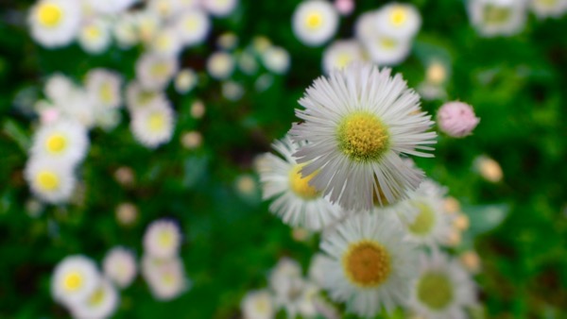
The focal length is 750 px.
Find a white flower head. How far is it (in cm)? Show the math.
Location: (362, 135)
Endpoints: (352, 63), (371, 207)
Apparent size = √((371 - 352)² + (207 - 63)²) = 145 px
True size ≈ 2.2 cm
Depth = focal length × true size / apparent size = 750 × 2.2 / 145 = 11.4 cm
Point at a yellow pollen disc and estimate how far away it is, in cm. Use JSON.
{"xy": [363, 137], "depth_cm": 11.2}
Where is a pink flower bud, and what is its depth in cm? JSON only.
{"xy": [456, 119], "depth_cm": 11.4}
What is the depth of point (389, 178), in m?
0.11
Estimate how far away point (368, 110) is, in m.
0.12
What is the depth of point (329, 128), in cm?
11.2
